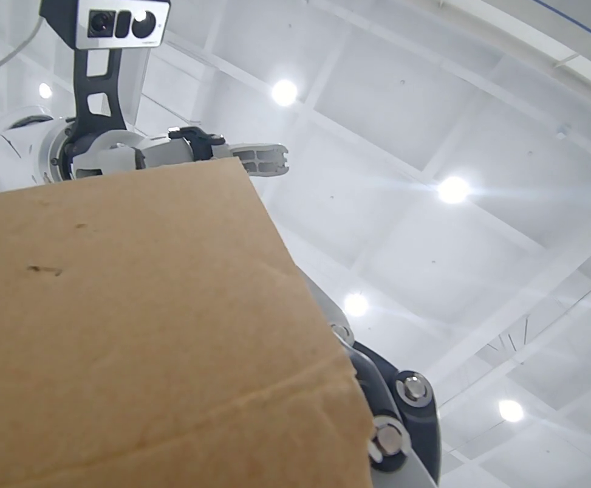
In camera coordinates, the carton at (110, 343) has a depth of 0.05 m.
The z-distance from the camera to pixel (450, 256) is 5.46 m.
For pixel (24, 204) versus pixel (429, 85), the deeper object is pixel (429, 85).
The vector from the carton at (110, 343) to pixel (450, 256) has a length of 6.13 m.
Pixel (503, 235) and pixel (268, 256) differ in depth, and the closer of them is pixel (268, 256).
Measured in 3D, the distance from pixel (429, 85) to pixel (268, 256) is 5.72 m.
The picture puts pixel (342, 214) at a depth of 5.96 m.
Pixel (196, 37) is at a depth of 5.57 m.
